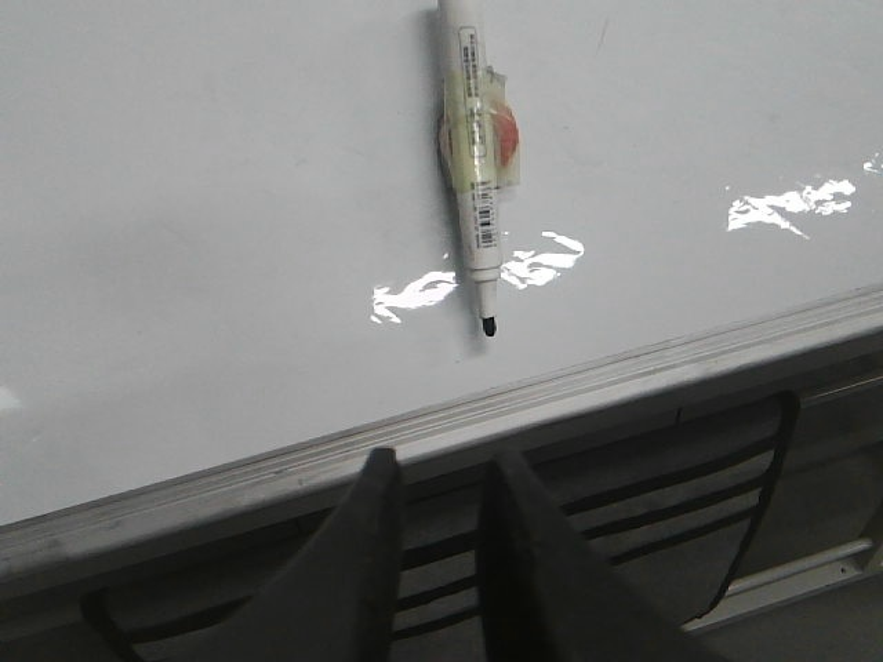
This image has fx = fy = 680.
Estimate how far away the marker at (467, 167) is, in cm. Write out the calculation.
Actual span ≈ 1.7 cm
Opposite edges: (451, 169), (497, 165)
Span in the image = √((497 - 451)² + (169 - 165)²) = 46 px
Depth = focal length × actual span / span in the image = 680 × 1.7 / 46 = 25.1 cm
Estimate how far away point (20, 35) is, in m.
0.234
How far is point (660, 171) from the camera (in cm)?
27.7
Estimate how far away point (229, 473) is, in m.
0.252
